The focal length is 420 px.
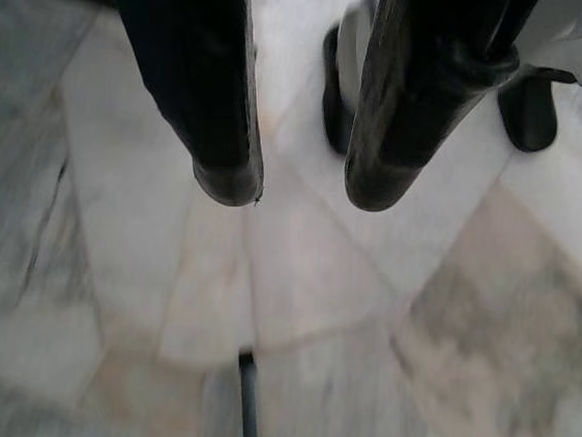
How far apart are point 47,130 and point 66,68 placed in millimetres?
94

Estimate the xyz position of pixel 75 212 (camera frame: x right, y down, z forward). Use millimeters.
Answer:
(-316, -9, 617)

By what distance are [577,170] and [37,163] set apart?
2.747 feet

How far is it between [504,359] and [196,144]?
730 mm

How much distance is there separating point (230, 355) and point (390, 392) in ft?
0.829

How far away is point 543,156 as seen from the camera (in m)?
0.660

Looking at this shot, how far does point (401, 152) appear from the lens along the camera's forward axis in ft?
0.237

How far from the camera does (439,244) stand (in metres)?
0.646

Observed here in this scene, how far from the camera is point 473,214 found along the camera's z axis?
648 mm

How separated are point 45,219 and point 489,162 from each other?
2.210ft

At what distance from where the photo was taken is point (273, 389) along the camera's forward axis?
631mm

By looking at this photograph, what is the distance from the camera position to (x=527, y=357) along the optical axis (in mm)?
665

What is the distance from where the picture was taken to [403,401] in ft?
2.110

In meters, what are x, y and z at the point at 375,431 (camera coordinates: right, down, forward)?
(0.129, 0.325, 0.638)

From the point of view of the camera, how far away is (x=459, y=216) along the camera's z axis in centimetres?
64.6

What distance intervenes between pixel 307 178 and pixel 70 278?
376mm

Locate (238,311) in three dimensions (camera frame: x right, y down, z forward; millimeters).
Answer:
(-78, 138, 630)

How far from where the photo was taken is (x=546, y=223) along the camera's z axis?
66.7 cm
